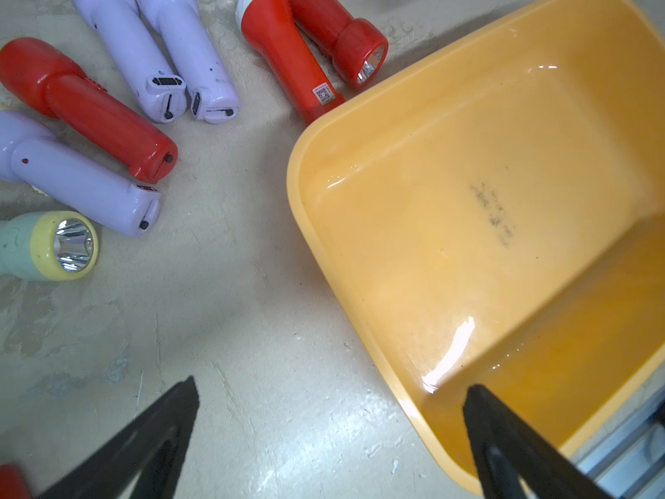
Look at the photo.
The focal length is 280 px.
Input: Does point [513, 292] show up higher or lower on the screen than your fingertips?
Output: Higher.
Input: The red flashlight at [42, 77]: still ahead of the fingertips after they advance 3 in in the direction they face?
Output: Yes.
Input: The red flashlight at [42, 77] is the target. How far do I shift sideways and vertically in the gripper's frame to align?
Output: 8.3 in to the left; 3.8 in up.
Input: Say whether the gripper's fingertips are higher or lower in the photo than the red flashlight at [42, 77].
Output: Lower.
